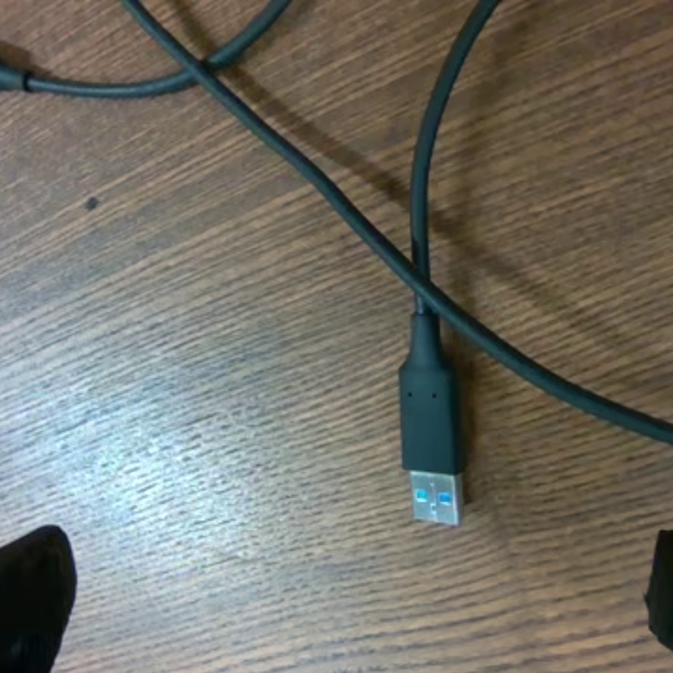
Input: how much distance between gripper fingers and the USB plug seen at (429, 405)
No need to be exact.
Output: Roughly 52 mm.
